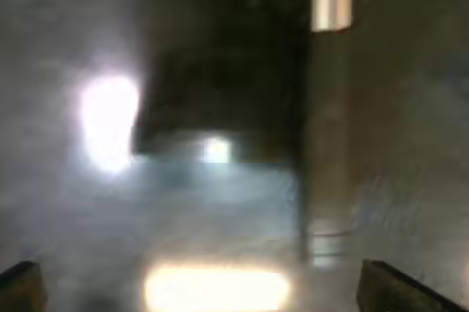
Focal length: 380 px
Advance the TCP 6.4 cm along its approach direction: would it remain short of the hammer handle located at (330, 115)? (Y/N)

Y

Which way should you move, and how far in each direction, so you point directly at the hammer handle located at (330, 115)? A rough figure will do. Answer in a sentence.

To aim the arm at the hammer handle located at (330, 115), jog it 5 cm to the right and 1 cm up.

